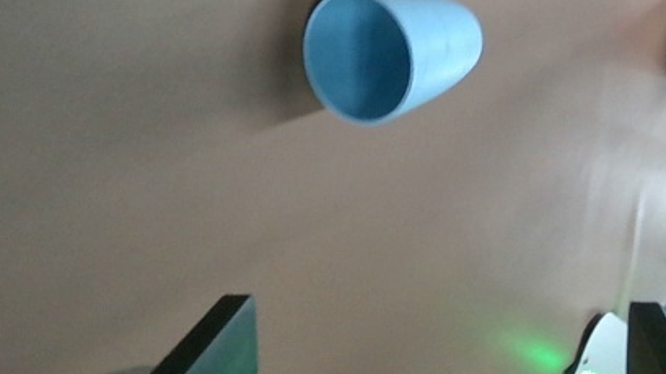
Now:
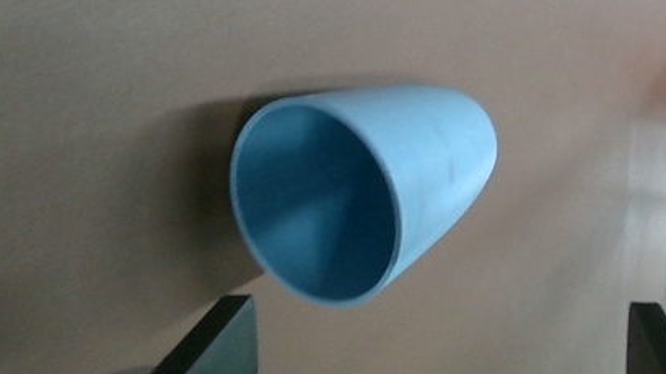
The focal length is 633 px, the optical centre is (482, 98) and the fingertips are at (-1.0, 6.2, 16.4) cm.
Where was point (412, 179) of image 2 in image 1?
[423, 52]
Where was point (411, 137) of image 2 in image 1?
[425, 25]
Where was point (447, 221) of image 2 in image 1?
[442, 86]
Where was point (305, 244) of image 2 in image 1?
[348, 85]
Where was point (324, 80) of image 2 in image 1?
out of view
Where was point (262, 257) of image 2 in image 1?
[319, 88]
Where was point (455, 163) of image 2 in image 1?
[450, 48]
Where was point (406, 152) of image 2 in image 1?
[421, 33]
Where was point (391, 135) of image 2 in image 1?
[413, 21]
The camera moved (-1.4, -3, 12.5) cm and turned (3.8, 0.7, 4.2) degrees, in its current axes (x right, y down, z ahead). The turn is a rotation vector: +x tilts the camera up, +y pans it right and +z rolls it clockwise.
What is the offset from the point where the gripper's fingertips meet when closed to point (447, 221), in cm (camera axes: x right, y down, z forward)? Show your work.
In image 1: (442, 86)
Lens distortion: small
Without the rotation = (442, 86) rotated by (-3.8, -0.7, -4.2) degrees = (435, 131)
Shift in y = 131 − 221 = -90 px
Pixels from centre = 131 − 98 = 33 px
Depth = (focal length × move down − pixels from centre × move ahead) / shift = (633 × (-3) − 33 × 12.5) / (-90) = (-1899 − 412.5) / (-90) = -2311.5 / (-90) = 25.7 cm
Right of the camera = (x − centre x) × depth / focal length = (447 − 482) × 25.7 / 633 = -1.4 cm
Down from the camera = (y − centre y) × depth / focal length = (221 − 98) × 25.7 / 633 = 5.0 cm
From the fingertips = (right, down, depth) − fingertips = (-1.4, 5.0, 25.7) − (-1.0, 6.2, 16.4) = (-0.4, -1.2, 9.3) cm
Between the fingers? no
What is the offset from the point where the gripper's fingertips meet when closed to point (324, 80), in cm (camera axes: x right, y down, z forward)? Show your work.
In image 1: out of view, so can't triangulate
Estimated depth ≈ 27.5 cm
Right of the camera = (x − centre x) × depth / focal length = (324 − 482) × 27.5 / 633 = -6.9 cm
Down from the camera = (y − centre y) × depth / focal length = (80 − 98) × 27.5 / 633 = -0.8 cm
From the fingertips = (right, down, depth) − fingertips = (-6.9, -0.8, 27.5) − (-1.0, 6.2, 16.4) = (-5.9, -7.0, 11.1) cm
Between the fingers? no
